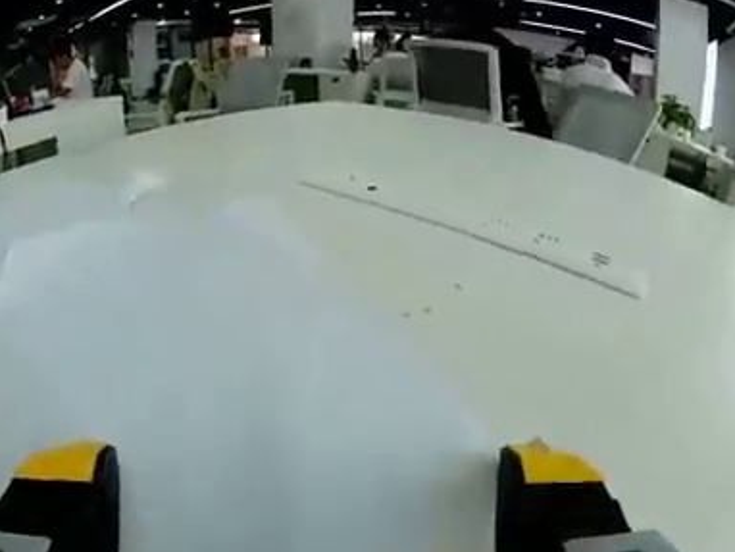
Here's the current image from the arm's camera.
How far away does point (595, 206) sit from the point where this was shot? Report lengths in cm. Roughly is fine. 39 cm
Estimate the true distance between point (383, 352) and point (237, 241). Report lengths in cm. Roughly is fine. 13 cm
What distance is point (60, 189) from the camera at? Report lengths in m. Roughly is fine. 0.34 m
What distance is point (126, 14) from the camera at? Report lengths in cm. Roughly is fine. 425 cm
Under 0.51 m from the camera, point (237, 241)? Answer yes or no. Yes
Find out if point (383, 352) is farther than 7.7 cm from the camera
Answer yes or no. Yes
